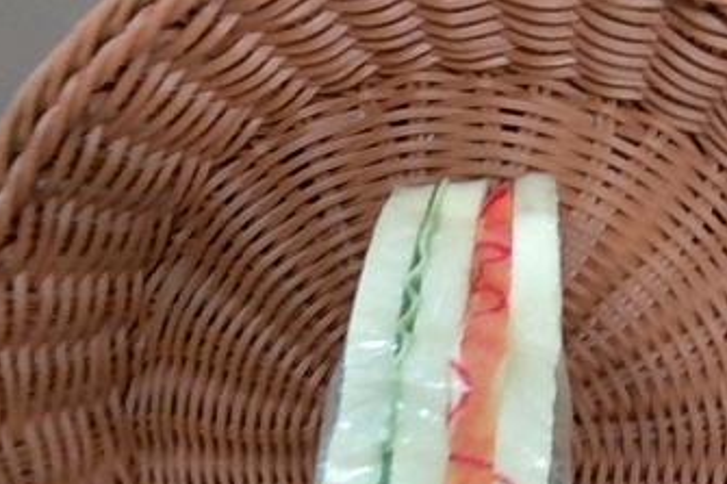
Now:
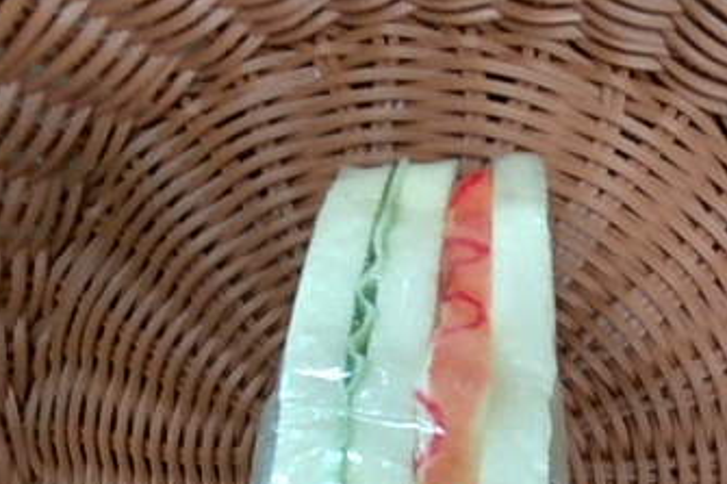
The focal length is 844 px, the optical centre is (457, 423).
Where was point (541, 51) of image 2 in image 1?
[544, 87]
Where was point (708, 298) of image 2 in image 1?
[691, 283]
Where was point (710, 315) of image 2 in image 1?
[694, 297]
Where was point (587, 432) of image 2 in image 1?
[596, 399]
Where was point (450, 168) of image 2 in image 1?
[482, 186]
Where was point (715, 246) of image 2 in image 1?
[694, 239]
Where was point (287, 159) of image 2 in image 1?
[340, 186]
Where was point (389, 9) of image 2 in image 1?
[419, 61]
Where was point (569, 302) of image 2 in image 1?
[576, 292]
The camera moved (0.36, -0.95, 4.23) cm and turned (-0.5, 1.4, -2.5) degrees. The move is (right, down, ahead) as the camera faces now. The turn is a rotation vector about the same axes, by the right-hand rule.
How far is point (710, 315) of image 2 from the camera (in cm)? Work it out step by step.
In image 1: (694, 297)
Lens distortion: small
Corrected for the turn = (694, 297) rotated by (0.5, -1.4, 2.5) degrees = (678, 300)
Parallax in x = 678 - 710 = -32 px
Pixels from centre = 678 - 457 = 221 px
Depth = (focal length * move right - pixels from centre * move ahead) / parallax = (844 * 0.36 - 221 * 4.23) / (-32) = (303.84 - 934.83) / (-32) = -630.99 / (-32) = 19.7 cm
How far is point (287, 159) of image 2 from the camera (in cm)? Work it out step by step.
In image 1: (340, 186)
Lens distortion: small
Corrected for the turn = (340, 186) rotated by (0.5, -1.4, 2.5) degrees = (329, 172)
Parallax in x = 329 - 287 = 42 px
Pixels from centre = 329 - 457 = -128 px
Depth = (focal length * move right - pixels from centre * move ahead) / parallax = (844 * 0.36 - (-128) * 4.23) / 42 = (303.84 - (-541.44)) / 42 = 845.28 / 42 = 20.1 cm
